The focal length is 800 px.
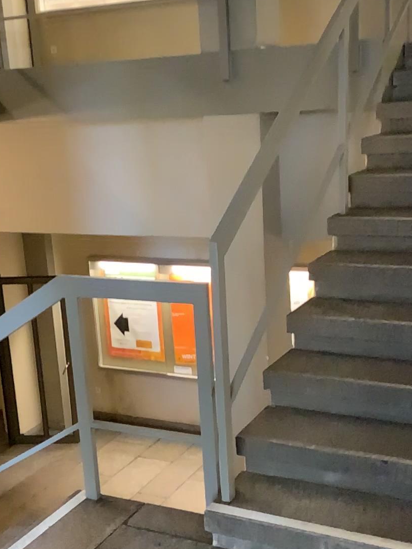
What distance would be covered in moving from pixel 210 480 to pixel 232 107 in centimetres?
251

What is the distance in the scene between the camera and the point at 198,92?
4866 millimetres

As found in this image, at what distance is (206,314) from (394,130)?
2205 mm

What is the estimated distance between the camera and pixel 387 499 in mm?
2707

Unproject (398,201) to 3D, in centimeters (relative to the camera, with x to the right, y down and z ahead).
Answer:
(94, -35, 391)

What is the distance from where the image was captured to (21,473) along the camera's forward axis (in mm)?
3288

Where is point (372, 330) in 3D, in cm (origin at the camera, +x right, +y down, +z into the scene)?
(68, 23, 326)

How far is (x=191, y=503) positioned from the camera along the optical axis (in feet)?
10.1

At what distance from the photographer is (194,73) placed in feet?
16.4

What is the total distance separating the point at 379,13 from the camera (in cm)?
465

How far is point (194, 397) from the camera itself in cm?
300

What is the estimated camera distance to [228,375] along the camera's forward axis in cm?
288

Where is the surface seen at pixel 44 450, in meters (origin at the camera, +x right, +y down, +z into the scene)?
(-0.67, 0.73, 3.29)

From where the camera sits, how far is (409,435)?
284 cm
